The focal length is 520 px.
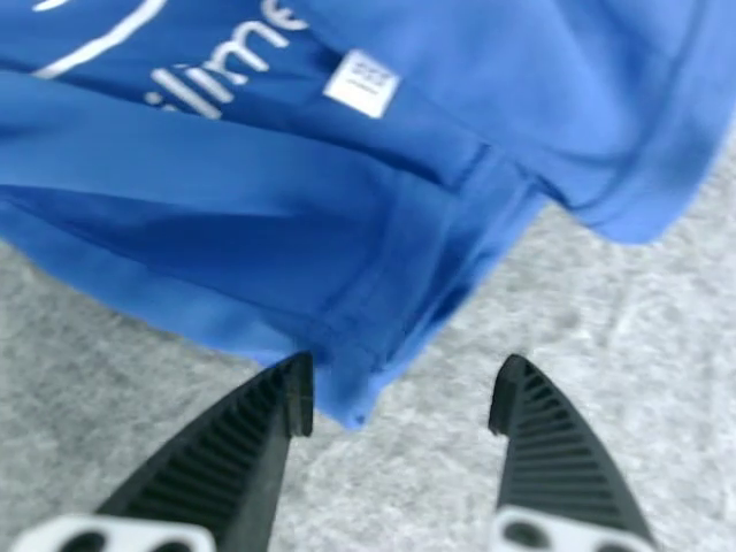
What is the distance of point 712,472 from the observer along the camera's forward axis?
0.154 meters

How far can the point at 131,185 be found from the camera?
5.75 inches

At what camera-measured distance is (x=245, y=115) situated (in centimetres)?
14.9

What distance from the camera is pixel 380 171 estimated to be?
14.9 cm

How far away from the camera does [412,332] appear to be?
0.149m

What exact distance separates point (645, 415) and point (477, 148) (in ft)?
0.305

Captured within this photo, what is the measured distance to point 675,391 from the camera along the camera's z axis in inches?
6.07

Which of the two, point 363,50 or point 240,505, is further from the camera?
point 363,50

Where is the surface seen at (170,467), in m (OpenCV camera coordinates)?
(-0.034, 0.032, 0.087)

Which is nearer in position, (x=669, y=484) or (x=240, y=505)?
(x=240, y=505)

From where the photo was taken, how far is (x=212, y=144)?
147 mm

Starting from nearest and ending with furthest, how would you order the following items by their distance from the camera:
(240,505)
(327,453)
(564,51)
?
(240,505)
(564,51)
(327,453)

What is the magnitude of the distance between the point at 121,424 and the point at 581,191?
0.461 feet

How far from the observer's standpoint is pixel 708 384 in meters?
0.155

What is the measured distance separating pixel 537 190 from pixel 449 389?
0.063m

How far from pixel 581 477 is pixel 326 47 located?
0.125m

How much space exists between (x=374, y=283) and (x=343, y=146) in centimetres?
4.1

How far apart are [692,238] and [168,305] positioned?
155 millimetres

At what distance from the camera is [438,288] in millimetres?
150

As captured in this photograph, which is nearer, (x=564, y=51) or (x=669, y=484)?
(x=564, y=51)

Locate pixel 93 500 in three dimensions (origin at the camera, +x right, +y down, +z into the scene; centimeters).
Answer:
(-8.1, 6.5, 14.9)

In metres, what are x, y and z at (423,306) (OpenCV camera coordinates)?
(0.014, 0.009, 0.149)

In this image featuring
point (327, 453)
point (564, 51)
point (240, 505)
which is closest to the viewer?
point (240, 505)
